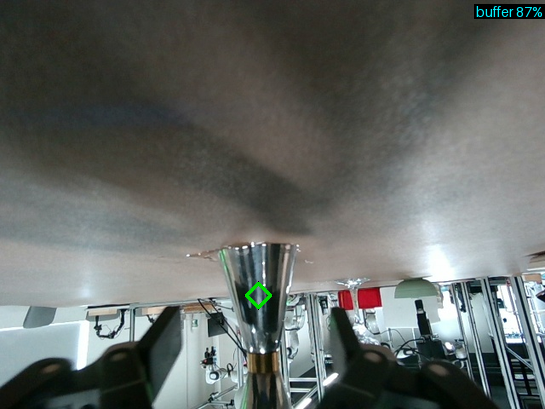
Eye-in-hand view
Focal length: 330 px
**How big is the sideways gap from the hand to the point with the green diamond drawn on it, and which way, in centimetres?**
right: 0.3

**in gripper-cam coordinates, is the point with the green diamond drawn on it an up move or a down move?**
up

